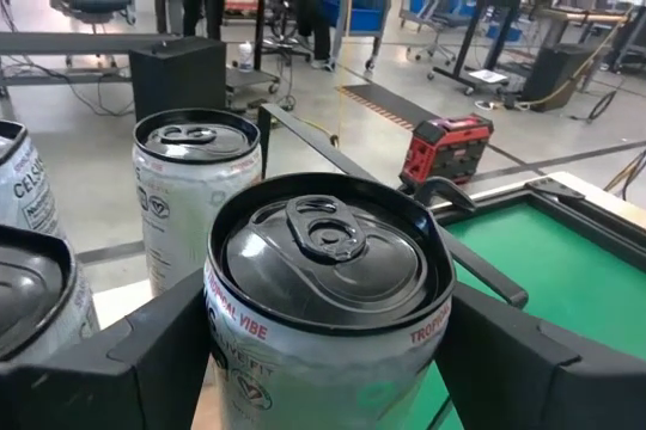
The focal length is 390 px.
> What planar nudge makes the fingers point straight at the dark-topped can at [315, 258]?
Move the gripper 0.3 cm to the left and 1.9 cm up.
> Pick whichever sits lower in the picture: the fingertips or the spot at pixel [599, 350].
The spot at pixel [599, 350] is lower in the picture.
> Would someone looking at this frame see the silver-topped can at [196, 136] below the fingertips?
No.
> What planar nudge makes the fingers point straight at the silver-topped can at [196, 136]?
Move the gripper 4.8 cm to the left and 3.2 cm up.
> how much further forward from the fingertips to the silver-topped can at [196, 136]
Approximately 7.4 cm.
